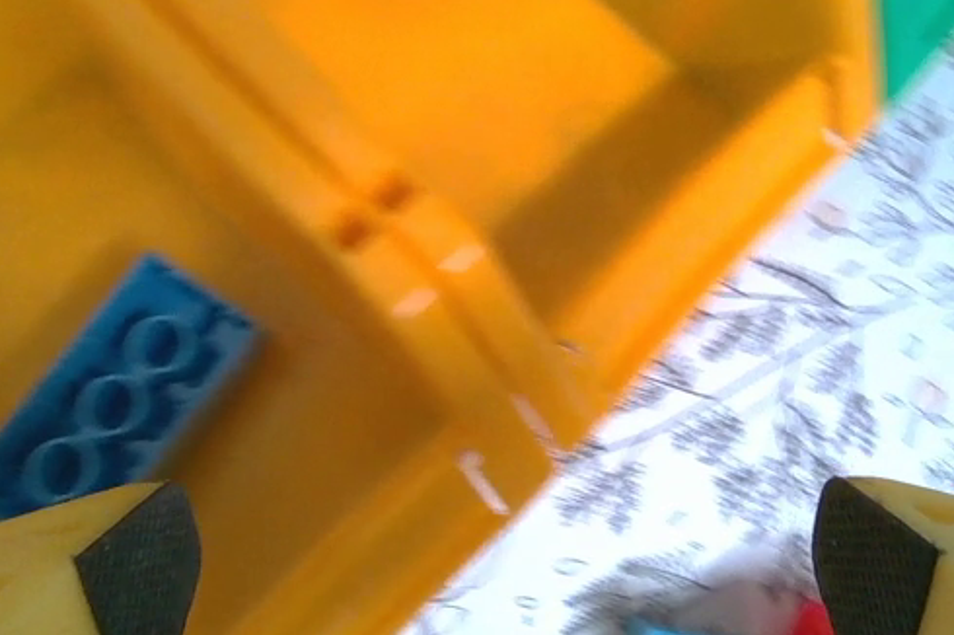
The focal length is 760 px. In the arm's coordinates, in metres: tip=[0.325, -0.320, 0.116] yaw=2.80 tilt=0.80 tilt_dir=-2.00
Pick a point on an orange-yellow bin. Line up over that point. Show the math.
Orange-yellow bin: at (454, 63)
Spot straight below the gripper: (475, 514)
Error right in the picture ≈ -0.003 m
Error up in the picture ≈ 0.123 m
Picture right, in the arm's axes = (cos(yaw), sin(yaw)) = (cos(2.80), sin(2.80)) = (-0.942, 0.335)
Picture up, in the arm's axes = (-sin(yaw), cos(yaw)) = (-0.335, -0.942)
Move = error right × picture right + error up × picture up = -0.003 × (-0.942, 0.335) + 0.123 × (-0.335, -0.942) = (-0.038, -0.117) m
Goal = tip + move = (0.325, -0.320) + (-0.038, -0.117) = (0.287, -0.437) m
Distance to move = √((-0.038)² + (-0.117)²) = 0.123 m
Lined up already (within 0.02 m)? 0.123 ≥ 0.02, so no
